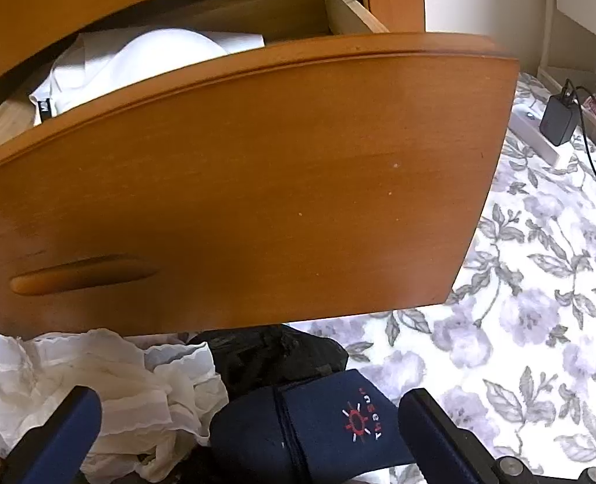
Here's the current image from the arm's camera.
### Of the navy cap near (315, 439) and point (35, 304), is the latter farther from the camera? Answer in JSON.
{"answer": false}

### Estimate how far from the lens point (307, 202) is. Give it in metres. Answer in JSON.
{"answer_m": 0.127}

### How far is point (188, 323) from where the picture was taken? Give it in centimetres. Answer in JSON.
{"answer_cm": 19.5}

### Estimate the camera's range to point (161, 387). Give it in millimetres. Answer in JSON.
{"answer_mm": 194}

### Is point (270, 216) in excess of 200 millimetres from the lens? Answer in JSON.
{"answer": false}

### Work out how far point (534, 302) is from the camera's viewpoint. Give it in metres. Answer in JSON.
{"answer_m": 0.305}

